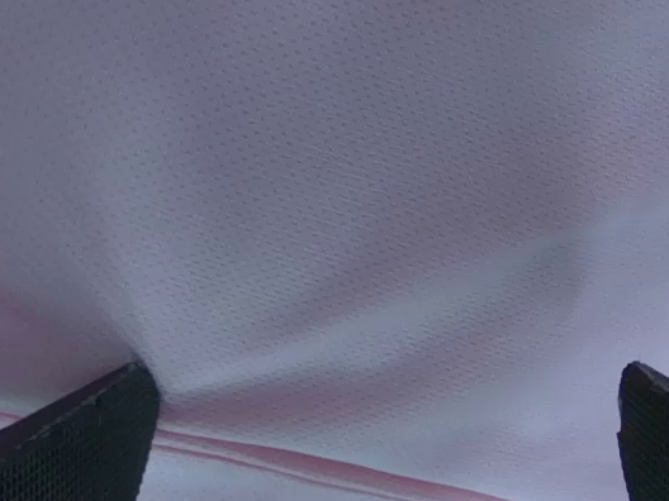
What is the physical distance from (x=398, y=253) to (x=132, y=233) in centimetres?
4.7

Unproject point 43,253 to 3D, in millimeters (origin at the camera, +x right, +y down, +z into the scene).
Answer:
(-47, 1, 135)

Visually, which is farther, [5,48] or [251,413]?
[251,413]

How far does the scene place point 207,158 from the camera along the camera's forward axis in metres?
0.131

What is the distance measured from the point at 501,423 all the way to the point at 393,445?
2.6 cm

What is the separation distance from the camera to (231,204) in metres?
0.137

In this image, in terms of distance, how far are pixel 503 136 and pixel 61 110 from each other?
0.071 meters

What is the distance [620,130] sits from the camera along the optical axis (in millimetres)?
145

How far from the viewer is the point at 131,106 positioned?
0.123 metres

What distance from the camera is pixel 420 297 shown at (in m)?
0.158

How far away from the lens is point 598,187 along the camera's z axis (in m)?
0.151

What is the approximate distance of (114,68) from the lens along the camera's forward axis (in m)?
0.120

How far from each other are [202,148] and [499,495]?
0.407 feet

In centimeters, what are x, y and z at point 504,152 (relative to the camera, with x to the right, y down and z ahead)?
(3.0, -1.7, 14.2)

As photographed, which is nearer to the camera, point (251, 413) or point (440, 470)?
point (251, 413)

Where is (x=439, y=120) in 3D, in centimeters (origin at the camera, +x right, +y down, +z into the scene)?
(1.7, -2.1, 13.6)

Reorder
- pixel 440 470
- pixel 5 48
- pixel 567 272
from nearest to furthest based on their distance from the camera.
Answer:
pixel 5 48 → pixel 567 272 → pixel 440 470

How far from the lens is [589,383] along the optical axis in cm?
18.5

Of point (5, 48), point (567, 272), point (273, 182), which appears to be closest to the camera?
point (5, 48)

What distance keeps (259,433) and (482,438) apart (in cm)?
5.3

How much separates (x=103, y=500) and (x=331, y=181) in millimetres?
62

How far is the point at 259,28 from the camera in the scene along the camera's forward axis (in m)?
0.120

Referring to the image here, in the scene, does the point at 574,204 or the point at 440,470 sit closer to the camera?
the point at 574,204
